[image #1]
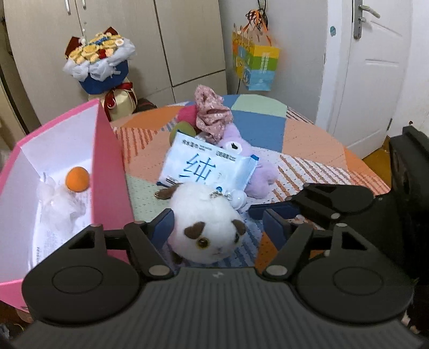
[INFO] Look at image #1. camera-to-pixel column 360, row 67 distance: 58.4 centimeters
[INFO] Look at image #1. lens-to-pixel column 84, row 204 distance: 25.6 centimeters
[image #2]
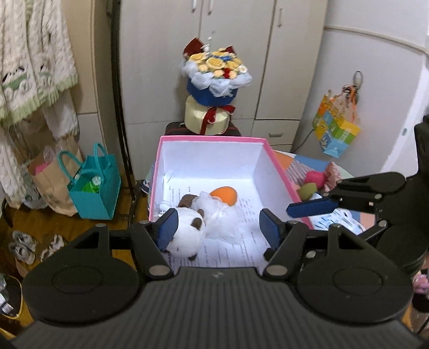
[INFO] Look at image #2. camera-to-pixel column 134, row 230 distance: 9.2 centimeters
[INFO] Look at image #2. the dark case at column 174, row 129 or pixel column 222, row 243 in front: Pixel column 222, row 243
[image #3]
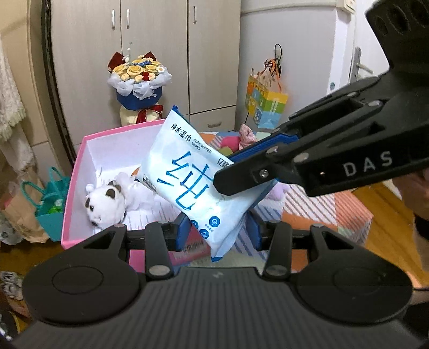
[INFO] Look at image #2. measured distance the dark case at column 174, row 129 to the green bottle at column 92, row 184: 49.0 centimeters
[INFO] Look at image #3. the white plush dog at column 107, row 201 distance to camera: 28.6 centimeters
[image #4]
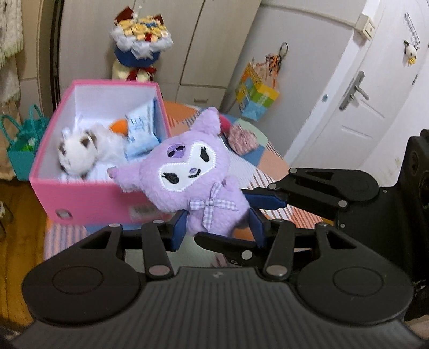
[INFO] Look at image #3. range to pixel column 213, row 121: 128.9 centimeters
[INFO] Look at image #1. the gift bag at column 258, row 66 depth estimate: 67.5 centimeters
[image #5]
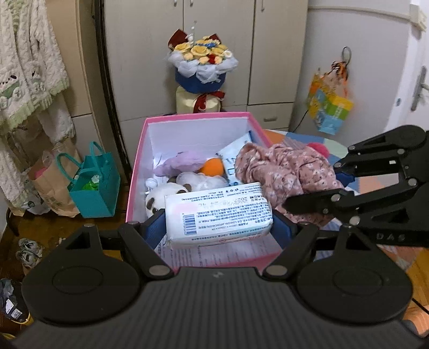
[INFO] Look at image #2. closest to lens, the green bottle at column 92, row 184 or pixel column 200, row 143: Pixel column 200, row 143
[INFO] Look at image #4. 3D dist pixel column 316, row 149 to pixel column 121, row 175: 100.1 centimeters
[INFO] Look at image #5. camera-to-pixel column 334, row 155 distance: 49.2 centimeters
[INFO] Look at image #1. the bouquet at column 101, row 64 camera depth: 49.8 centimeters
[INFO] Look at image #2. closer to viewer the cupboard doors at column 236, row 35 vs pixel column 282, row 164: Pixel column 282, row 164
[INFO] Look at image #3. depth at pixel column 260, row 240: 10.8 centimeters
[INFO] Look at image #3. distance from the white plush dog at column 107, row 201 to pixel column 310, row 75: 85.8 centimeters
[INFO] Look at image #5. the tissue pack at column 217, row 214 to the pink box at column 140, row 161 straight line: 18.7 centimeters
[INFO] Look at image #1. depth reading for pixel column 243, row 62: 74.3 centimeters
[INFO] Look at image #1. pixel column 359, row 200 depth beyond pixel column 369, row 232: 3.4 centimeters
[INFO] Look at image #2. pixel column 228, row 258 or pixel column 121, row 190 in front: Pixel column 228, row 258
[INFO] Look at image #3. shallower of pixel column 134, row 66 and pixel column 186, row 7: Pixel column 134, row 66
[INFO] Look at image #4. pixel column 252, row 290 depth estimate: 5.1 centimeters
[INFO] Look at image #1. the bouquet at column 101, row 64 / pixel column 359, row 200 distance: 70.0 centimeters
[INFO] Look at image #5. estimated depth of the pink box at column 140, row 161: 27.6 centimeters
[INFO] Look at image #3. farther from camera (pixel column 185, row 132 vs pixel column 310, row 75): Pixel column 310, row 75
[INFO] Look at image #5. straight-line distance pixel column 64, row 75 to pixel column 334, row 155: 111.5 centimeters
